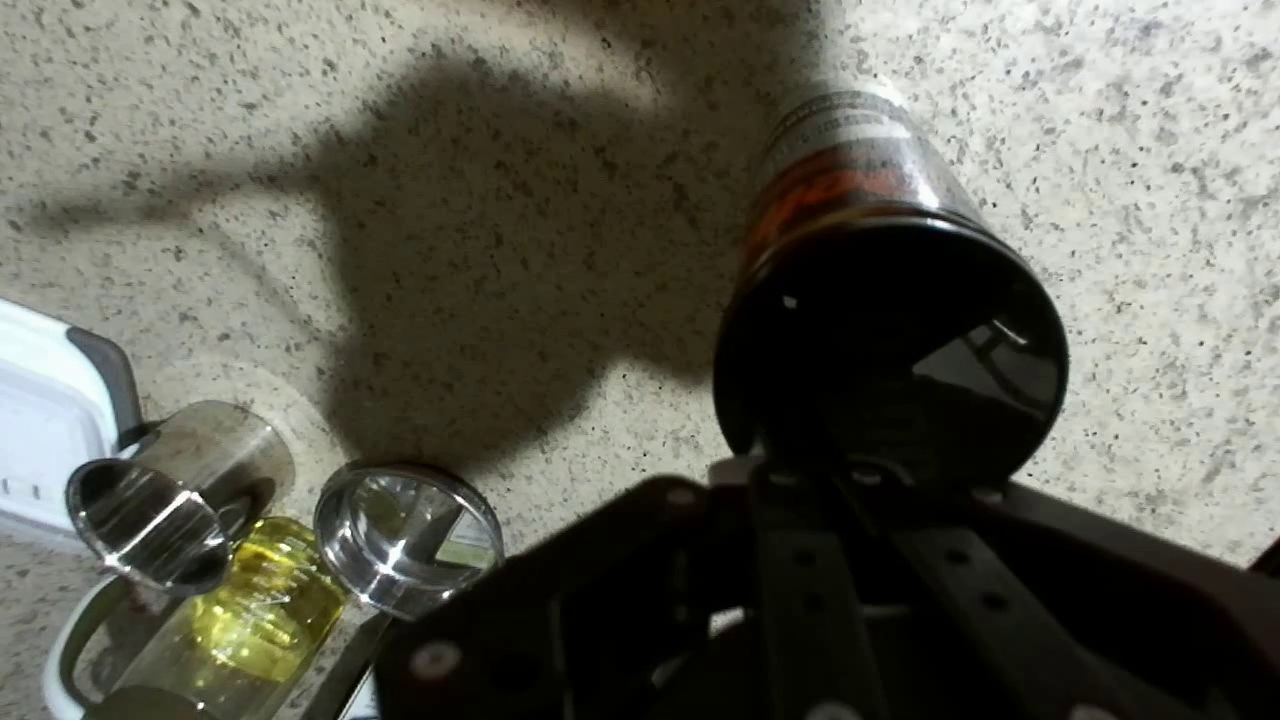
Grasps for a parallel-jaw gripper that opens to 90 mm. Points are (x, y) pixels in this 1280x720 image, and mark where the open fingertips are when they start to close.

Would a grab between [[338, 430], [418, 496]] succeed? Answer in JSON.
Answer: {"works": true}

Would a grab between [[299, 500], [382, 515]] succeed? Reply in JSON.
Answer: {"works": false, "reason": "blocked"}

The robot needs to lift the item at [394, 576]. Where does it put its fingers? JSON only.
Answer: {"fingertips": [[350, 444], [397, 486]]}

